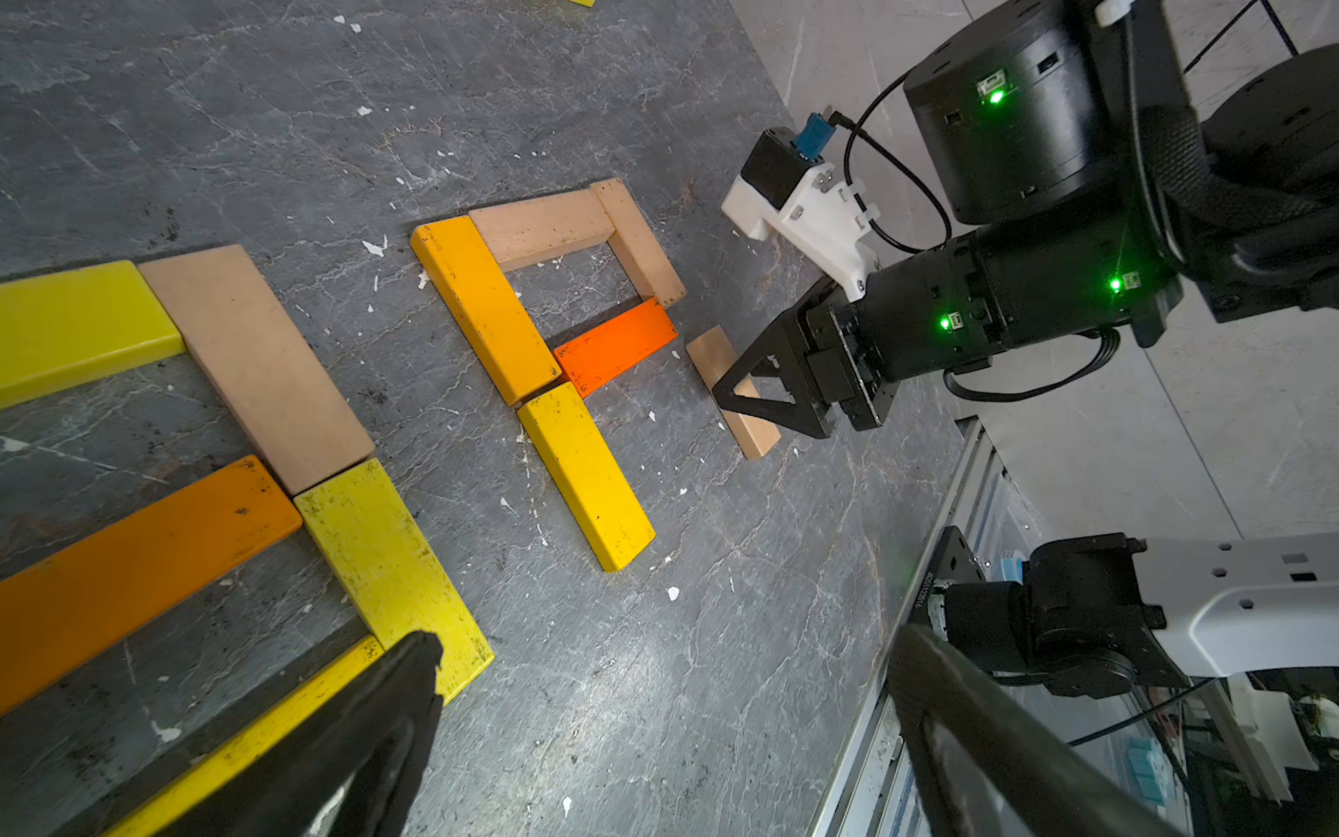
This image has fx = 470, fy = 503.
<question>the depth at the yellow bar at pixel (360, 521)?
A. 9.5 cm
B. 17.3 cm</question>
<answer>B</answer>
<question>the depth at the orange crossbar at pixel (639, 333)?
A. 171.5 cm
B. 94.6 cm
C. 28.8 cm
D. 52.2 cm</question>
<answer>C</answer>
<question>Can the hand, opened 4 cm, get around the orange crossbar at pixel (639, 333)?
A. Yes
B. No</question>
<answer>A</answer>
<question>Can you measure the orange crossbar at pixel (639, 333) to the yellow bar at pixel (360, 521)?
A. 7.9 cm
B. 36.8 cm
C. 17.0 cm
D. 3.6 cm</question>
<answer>C</answer>
